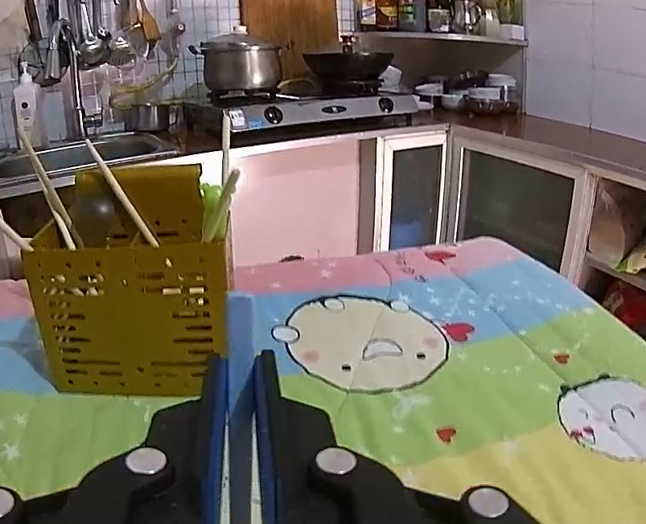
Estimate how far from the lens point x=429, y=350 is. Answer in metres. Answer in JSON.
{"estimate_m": 0.42}
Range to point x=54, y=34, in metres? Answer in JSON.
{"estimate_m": 1.08}
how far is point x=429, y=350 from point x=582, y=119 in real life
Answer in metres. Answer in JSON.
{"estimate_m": 1.79}
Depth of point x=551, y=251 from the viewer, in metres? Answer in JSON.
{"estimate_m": 1.46}
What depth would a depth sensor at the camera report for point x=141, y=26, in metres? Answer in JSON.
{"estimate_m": 1.43}
